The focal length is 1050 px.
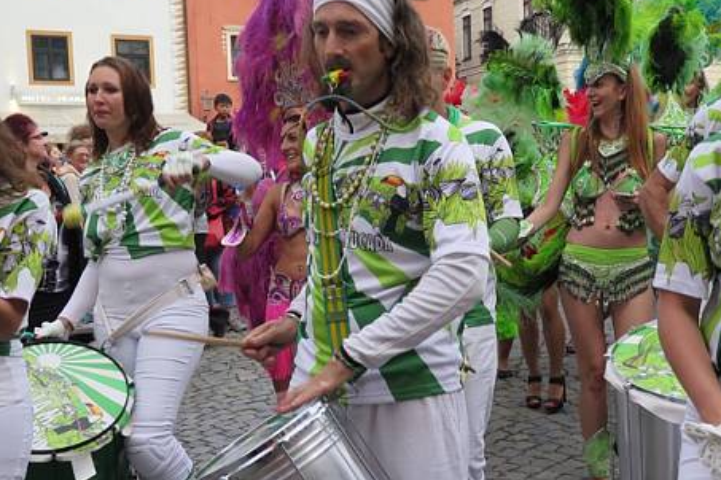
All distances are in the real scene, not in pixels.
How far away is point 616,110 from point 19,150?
2.91 metres

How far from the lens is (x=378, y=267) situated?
246 centimetres

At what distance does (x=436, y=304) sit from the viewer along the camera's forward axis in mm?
2304

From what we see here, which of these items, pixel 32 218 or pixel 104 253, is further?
pixel 104 253

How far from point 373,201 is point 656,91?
152 inches

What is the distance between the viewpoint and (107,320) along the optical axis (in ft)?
13.9

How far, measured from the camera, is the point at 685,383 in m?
2.08

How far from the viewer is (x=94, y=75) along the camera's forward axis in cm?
421

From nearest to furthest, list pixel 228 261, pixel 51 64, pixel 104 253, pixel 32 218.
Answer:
pixel 32 218, pixel 104 253, pixel 228 261, pixel 51 64

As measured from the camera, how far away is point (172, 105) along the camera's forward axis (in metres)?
35.5

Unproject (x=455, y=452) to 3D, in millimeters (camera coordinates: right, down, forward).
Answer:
(228, 509, 2475)

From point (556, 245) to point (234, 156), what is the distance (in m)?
2.35

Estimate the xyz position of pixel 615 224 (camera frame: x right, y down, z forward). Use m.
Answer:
(1.22, -0.07, 4.95)

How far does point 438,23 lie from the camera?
39.5 m

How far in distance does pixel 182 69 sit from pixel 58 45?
386cm

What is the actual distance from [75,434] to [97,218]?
2.84ft

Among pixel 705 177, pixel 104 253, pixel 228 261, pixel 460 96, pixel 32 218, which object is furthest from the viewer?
pixel 460 96

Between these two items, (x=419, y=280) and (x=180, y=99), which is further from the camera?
(x=180, y=99)

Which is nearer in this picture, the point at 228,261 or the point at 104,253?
the point at 104,253

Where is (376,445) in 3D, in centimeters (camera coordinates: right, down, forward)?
(4, 49, 246)

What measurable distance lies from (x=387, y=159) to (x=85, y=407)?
1.98 m

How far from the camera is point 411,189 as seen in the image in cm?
243

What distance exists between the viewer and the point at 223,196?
8129 millimetres
